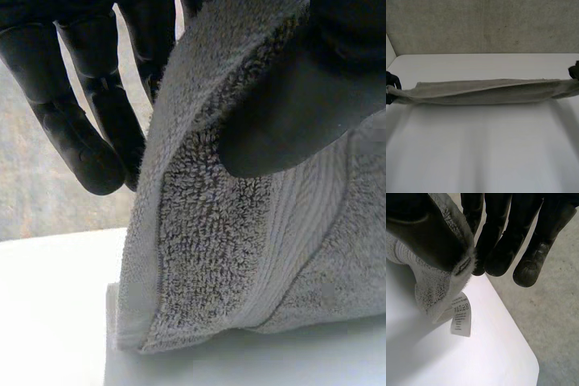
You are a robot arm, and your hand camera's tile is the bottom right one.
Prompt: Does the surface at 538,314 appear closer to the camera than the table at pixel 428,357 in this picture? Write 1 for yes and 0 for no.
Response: 0

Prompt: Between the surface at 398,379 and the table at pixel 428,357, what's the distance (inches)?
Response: 2.4 inches.

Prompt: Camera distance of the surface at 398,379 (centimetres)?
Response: 23.3 centimetres.

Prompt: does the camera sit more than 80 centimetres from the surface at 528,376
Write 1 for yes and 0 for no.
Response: 0

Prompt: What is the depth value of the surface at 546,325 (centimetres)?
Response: 63.7 centimetres.

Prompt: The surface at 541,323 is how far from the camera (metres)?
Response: 0.643 metres.

